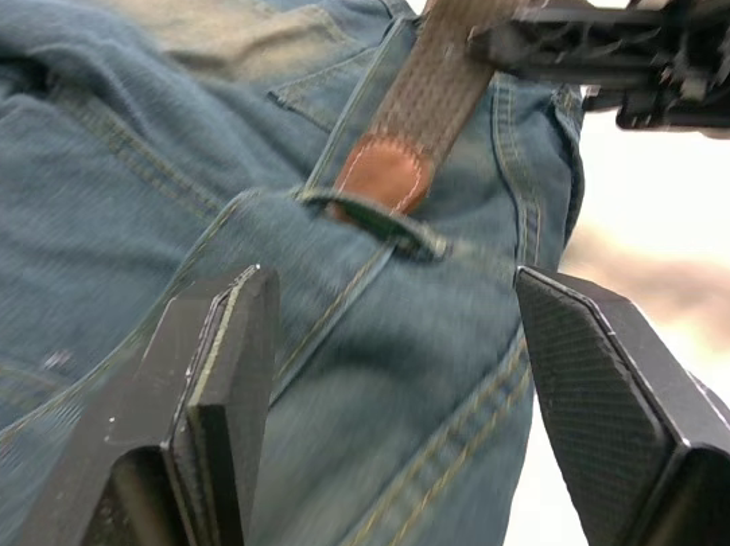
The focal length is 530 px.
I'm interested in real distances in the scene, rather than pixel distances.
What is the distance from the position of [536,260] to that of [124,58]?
196 millimetres

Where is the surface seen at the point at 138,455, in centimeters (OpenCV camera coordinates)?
(-2.4, 1.9, 5.5)

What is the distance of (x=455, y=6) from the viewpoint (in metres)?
0.213

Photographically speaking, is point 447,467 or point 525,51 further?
point 525,51

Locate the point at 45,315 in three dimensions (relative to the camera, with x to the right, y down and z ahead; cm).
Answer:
(-9.7, 1.3, 15.9)

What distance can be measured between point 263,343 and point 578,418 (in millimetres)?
48

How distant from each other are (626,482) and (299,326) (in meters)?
0.114

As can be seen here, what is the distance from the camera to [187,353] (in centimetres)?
6.6

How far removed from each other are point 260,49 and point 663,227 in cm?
24.3

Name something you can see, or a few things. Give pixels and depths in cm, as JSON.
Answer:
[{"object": "braided belt", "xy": [388, 171], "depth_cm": 21.2}]

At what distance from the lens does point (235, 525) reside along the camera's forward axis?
0.067 m

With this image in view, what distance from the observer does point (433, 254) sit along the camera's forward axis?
0.660 ft

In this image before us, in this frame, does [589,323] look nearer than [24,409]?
Yes

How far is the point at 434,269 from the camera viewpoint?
0.643 feet

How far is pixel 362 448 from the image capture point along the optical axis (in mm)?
148

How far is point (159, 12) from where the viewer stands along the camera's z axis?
0.304m

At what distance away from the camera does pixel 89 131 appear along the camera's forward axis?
208 mm

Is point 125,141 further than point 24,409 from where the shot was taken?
Yes
